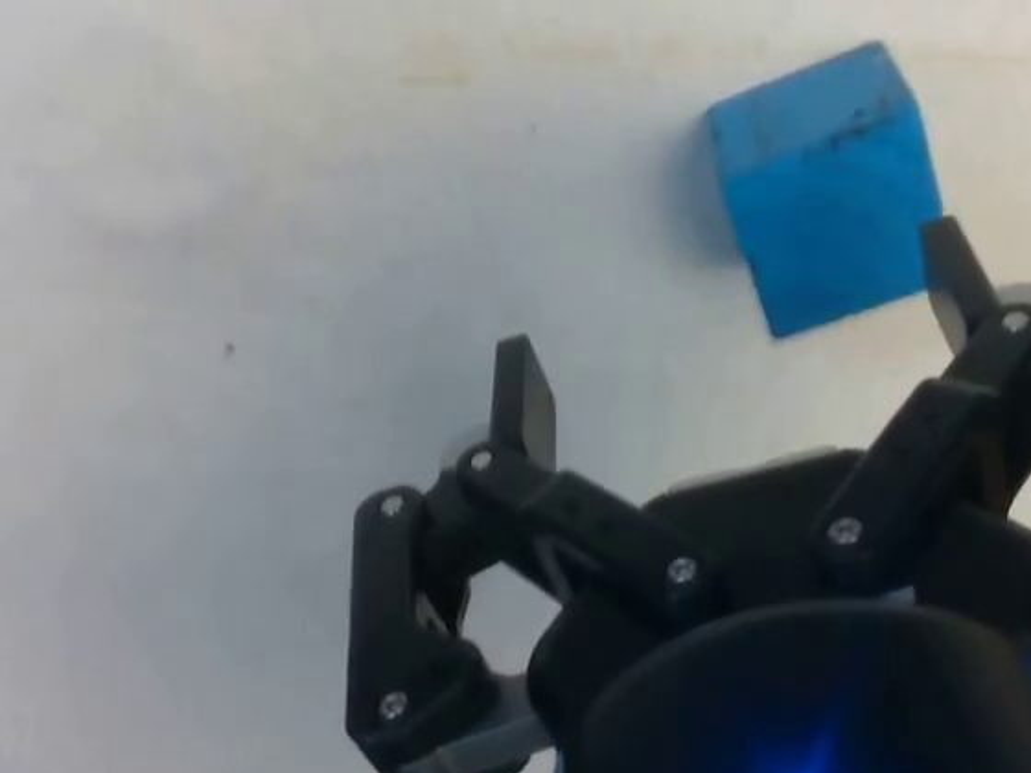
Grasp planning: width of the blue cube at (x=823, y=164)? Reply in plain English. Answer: The width across the blue cube at (x=823, y=164) works out to 4.8 cm.
